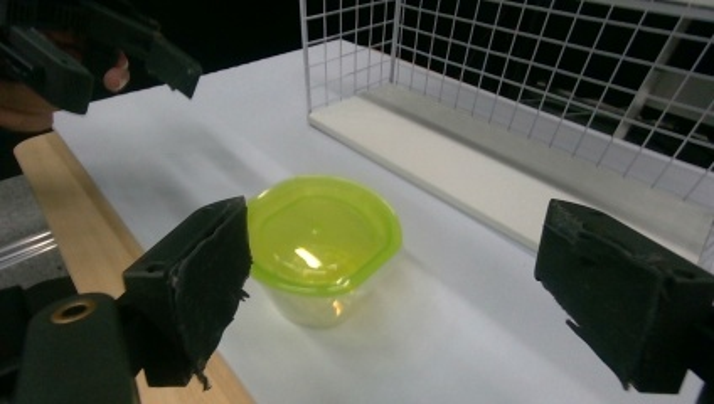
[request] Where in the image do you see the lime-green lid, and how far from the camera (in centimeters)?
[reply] <325, 231>, 25.0 centimetres
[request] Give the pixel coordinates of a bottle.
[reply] I can't tell, because I don't see any bottle.
